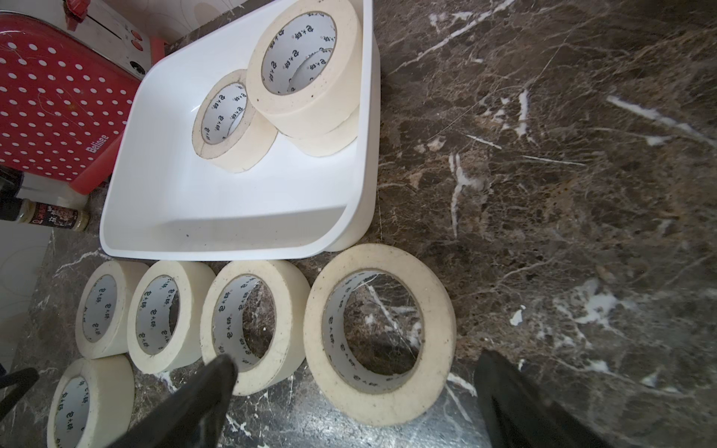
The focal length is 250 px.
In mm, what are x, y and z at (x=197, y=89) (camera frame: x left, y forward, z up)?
(234, 366, 182)

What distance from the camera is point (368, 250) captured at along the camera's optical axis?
0.197 meters

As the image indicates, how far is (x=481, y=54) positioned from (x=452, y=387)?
269 millimetres

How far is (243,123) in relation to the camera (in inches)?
11.08

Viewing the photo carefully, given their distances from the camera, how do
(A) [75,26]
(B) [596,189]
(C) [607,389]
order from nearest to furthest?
(C) [607,389], (B) [596,189], (A) [75,26]

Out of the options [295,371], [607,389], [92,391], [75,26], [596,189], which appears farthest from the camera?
[75,26]

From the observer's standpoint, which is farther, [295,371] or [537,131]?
[295,371]

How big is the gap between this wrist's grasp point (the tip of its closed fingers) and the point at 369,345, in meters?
0.132

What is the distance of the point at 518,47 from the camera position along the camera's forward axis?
0.222 m

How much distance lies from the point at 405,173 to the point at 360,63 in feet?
0.314

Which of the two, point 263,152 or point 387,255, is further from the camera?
point 263,152

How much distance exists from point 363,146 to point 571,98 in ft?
0.557

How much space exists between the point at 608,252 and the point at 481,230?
7.8cm

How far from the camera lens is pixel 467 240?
0.204 m

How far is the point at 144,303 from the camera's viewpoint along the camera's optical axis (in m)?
0.306

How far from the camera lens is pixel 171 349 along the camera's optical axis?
0.263m

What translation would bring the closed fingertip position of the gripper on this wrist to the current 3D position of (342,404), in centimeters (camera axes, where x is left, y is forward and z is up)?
(1.1, 8.6, -7.1)

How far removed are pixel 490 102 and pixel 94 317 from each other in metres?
0.558

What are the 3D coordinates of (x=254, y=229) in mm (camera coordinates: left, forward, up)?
(122, 297, -8)

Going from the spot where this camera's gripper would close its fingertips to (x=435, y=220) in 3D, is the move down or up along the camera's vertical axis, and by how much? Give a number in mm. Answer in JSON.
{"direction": "up", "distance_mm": 53}

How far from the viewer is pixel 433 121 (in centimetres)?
23.9

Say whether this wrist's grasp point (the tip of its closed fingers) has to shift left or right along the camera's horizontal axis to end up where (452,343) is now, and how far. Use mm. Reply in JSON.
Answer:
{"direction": "right", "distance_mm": 61}

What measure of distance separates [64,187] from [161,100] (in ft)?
0.983

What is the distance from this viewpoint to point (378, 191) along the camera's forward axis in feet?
0.807

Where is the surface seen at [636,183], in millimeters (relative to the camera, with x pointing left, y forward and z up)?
(-189, 170, 24)

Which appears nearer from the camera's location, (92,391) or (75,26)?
(92,391)

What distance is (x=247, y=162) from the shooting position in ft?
1.025
